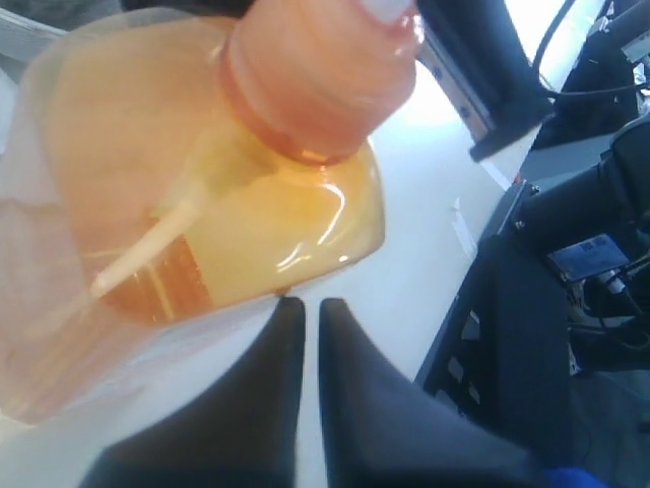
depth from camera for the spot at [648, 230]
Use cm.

42.6 cm

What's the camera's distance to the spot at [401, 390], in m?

0.073 m

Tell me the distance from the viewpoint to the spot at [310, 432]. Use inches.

12.2 in

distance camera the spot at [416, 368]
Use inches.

14.8 in

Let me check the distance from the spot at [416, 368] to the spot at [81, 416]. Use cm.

22.8 cm

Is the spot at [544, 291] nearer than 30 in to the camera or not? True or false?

true

